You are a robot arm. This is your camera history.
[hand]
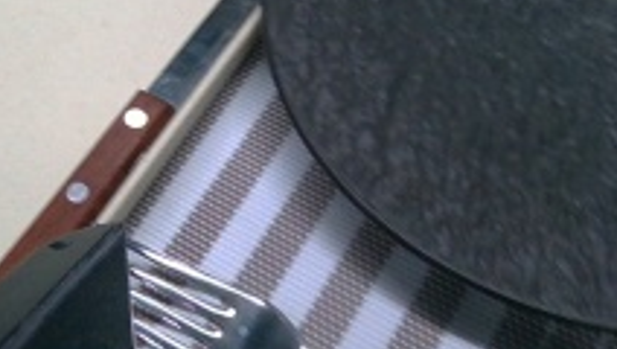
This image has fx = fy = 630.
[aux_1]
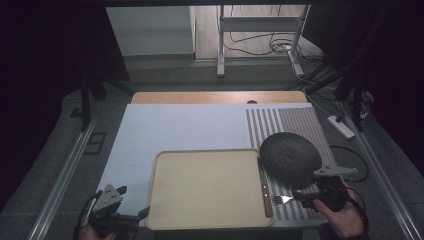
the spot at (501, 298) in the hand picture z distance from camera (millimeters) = 145
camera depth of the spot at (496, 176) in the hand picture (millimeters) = 164
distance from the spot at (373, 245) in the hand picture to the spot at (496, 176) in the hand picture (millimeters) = 38
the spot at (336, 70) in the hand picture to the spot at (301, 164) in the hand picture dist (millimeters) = 29
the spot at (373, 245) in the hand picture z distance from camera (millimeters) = 175
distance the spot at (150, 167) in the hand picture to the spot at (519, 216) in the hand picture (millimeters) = 103
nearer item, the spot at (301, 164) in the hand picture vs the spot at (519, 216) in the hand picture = spot at (519, 216) in the hand picture
